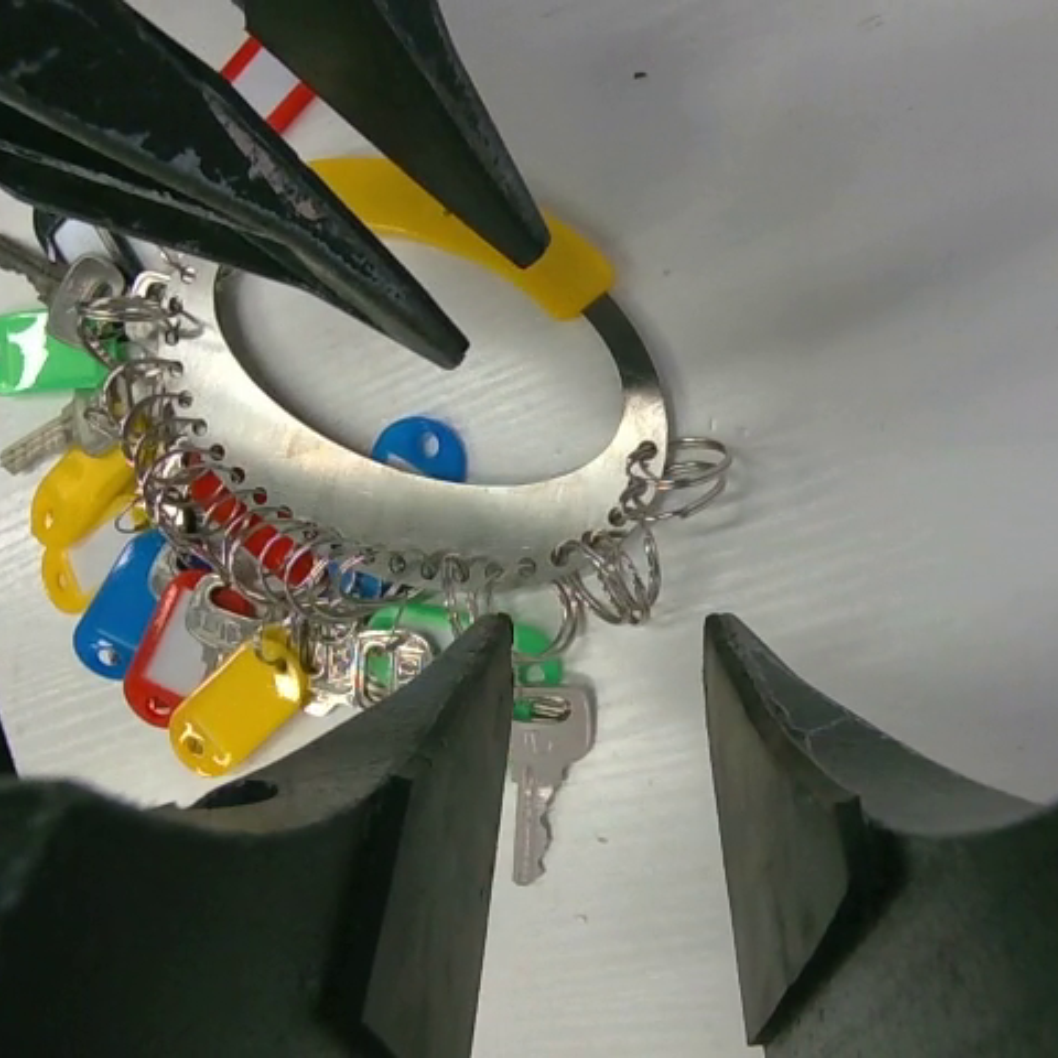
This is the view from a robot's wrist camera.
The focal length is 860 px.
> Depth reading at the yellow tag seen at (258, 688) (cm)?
21.5 cm.
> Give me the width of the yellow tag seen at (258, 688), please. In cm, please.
2.1 cm.
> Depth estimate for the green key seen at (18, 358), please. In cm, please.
23.1 cm.
